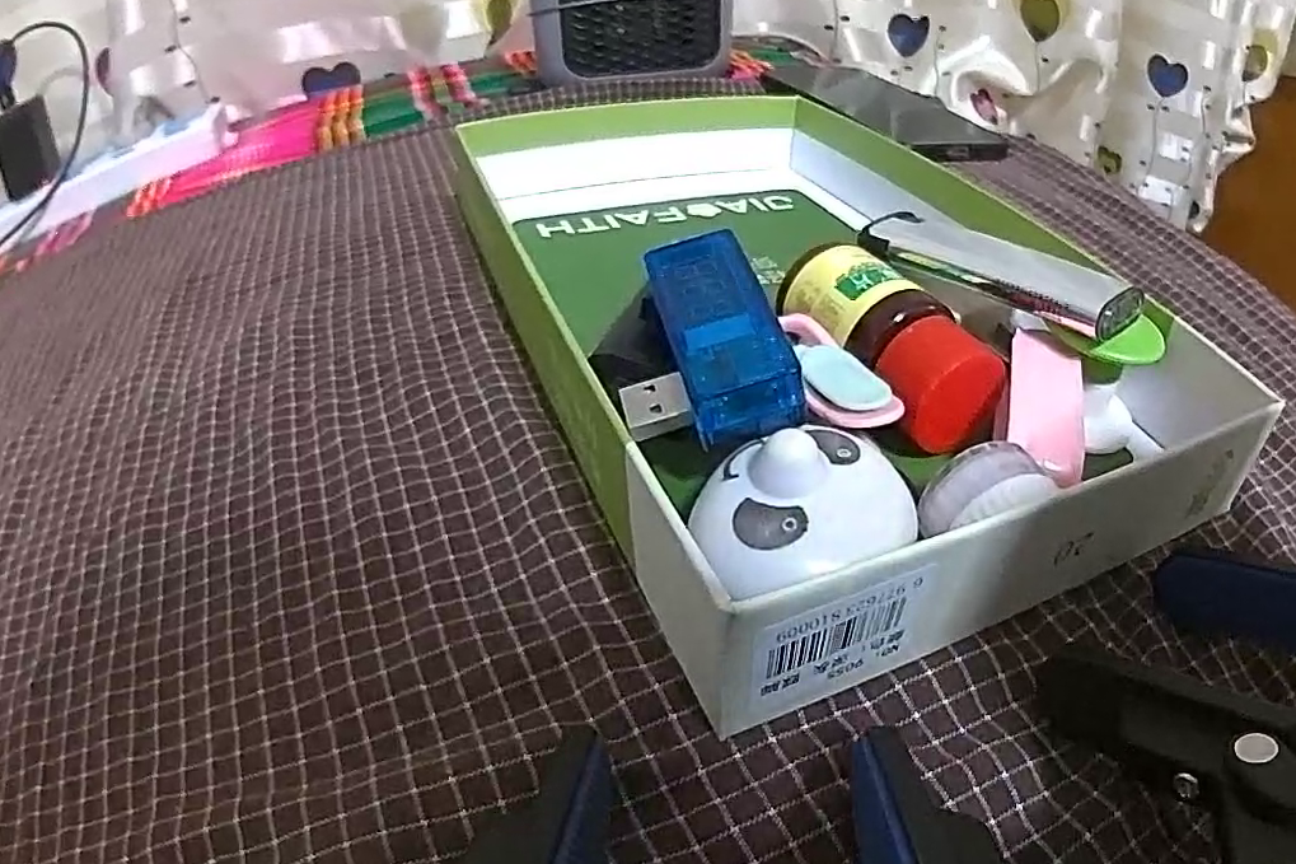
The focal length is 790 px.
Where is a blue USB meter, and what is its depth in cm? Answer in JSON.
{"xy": [738, 363], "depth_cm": 14.2}
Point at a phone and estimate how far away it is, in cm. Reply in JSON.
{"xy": [879, 104], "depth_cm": 37.8}
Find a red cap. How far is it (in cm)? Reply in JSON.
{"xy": [950, 381], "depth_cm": 15.9}
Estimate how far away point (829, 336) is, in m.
0.175
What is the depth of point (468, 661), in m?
0.139
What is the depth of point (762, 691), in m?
0.121
